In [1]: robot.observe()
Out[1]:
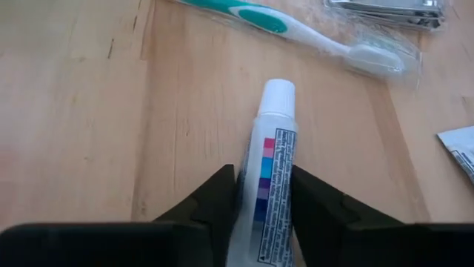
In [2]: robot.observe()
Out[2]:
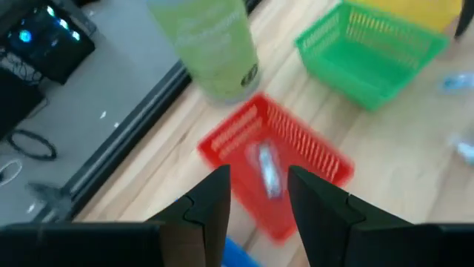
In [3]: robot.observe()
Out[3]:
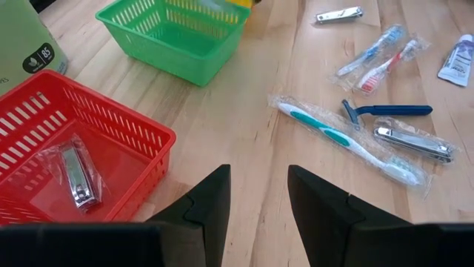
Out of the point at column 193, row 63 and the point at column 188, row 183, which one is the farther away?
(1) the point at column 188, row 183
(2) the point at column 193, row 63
(2)
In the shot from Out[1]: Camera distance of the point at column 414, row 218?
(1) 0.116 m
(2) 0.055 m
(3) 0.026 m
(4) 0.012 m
(1)
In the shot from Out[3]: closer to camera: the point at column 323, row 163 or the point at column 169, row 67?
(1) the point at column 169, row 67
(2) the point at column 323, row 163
(2)
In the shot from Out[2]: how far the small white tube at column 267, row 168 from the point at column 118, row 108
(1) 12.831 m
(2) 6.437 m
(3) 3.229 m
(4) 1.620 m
(4)
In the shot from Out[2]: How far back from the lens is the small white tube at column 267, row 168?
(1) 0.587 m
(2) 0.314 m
(2)
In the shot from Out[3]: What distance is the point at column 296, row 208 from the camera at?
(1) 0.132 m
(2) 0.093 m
(2)
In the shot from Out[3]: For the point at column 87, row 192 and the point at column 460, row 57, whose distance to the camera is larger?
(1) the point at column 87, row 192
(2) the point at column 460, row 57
(2)
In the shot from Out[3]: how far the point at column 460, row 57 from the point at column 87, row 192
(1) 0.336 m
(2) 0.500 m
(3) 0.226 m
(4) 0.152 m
(2)
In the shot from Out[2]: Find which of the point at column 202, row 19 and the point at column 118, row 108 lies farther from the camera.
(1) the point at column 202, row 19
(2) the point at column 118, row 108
(2)
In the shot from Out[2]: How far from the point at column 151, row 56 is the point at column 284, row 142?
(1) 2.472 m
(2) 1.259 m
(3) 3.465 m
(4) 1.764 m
(4)
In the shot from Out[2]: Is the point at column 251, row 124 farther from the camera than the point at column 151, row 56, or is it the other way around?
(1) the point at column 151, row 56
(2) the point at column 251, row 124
(1)
